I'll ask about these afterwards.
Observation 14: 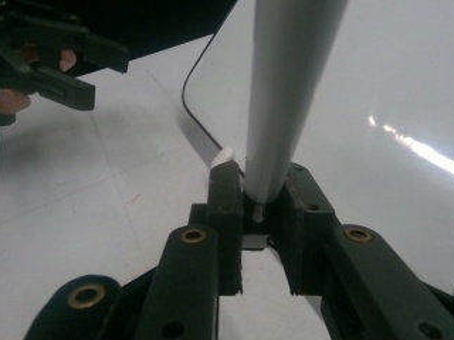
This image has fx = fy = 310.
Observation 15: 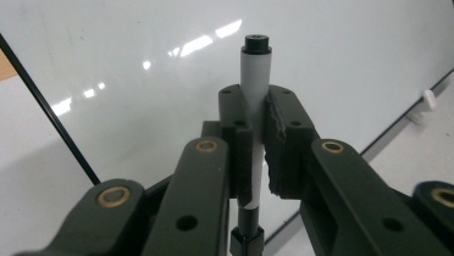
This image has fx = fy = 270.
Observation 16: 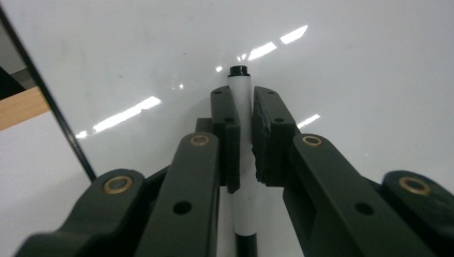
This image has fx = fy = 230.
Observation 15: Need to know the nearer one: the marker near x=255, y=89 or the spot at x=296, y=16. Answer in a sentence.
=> It looks like the marker near x=255, y=89 is nearer.
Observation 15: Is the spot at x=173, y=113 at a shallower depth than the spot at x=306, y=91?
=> yes
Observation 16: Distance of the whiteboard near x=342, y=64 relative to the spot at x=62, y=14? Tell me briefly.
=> About 5.2 in apart.
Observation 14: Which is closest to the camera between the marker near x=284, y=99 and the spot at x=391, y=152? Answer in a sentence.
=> The marker near x=284, y=99 is the nearer one.
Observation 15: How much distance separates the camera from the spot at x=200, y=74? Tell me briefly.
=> 6.2 in, roughly.
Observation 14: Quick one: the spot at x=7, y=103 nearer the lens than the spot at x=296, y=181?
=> no
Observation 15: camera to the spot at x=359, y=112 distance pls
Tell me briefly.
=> Maybe 8.5 in.
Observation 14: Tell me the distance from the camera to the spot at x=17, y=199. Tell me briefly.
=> About 11.1 in from the camera.
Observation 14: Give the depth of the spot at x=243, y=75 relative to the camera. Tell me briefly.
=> 10.0 in or so.
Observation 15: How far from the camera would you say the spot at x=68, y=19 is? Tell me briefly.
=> Approximately 5.1 in.
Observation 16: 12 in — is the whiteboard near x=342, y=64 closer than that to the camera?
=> yes
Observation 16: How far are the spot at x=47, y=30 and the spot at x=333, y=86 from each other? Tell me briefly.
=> Roughly 5.2 in in a straight line.
